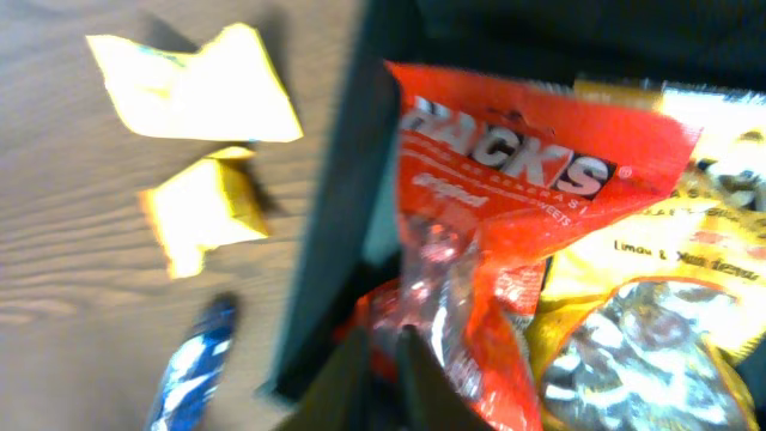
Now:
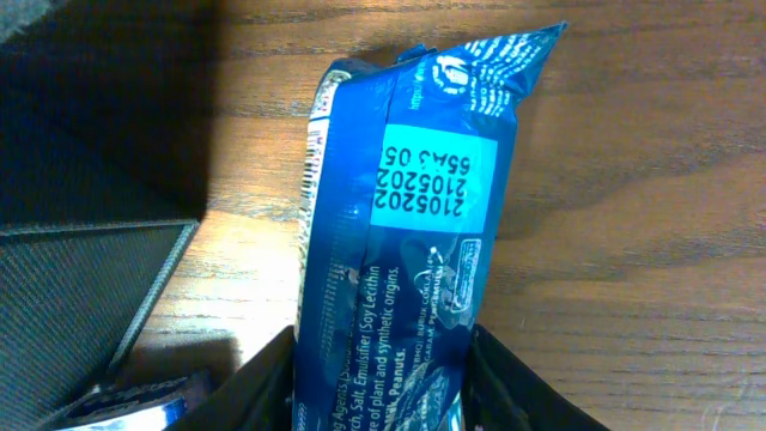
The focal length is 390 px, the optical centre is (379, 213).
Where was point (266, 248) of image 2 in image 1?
out of view
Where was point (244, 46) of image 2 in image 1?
out of view
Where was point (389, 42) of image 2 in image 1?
out of view
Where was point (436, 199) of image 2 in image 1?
out of view
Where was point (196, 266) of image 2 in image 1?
out of view
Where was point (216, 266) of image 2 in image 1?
out of view
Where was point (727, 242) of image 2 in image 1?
out of view
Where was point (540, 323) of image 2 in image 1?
out of view
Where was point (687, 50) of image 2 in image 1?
out of view
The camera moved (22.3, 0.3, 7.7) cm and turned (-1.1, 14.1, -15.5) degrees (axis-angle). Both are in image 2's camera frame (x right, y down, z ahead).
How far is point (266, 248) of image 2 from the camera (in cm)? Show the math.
Match in image 1: out of view, so can't triangulate
Depth by eye ≈ 11.4 cm
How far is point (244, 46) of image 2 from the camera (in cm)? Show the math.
Match in image 1: out of view, so can't triangulate
Depth by eye ≈ 11.3 cm
